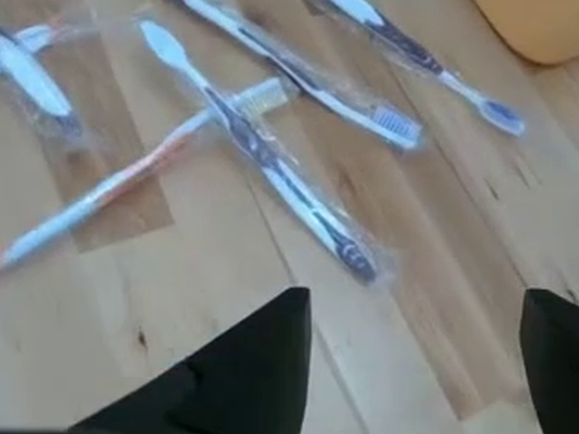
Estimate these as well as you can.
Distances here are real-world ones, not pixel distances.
the point at (x=120, y=217)–the point at (x=361, y=151) distance ... 0.136 metres.
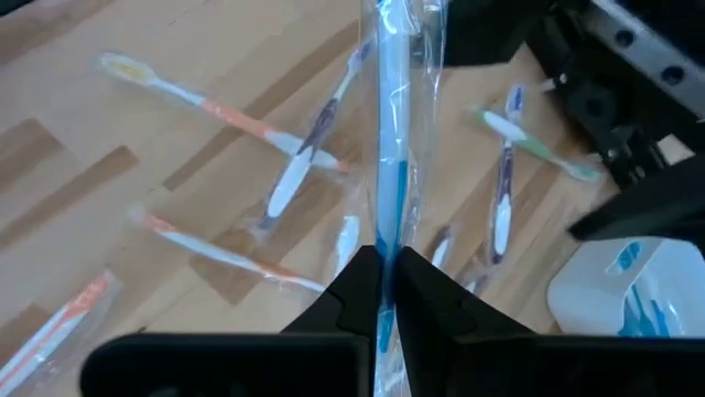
the point at (x=148, y=218)–the point at (x=78, y=342) distance ... 0.085 metres.
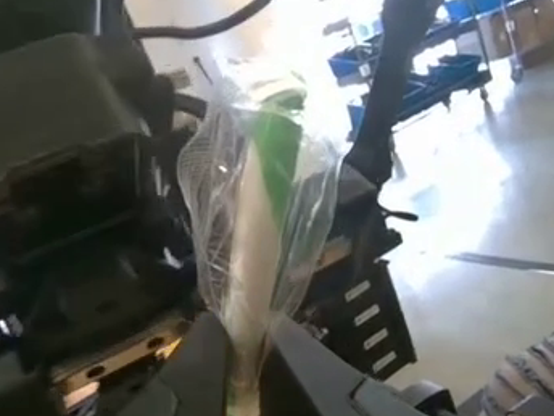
the point at (x=524, y=218)–the point at (x=311, y=318) distance ... 2.467 metres.
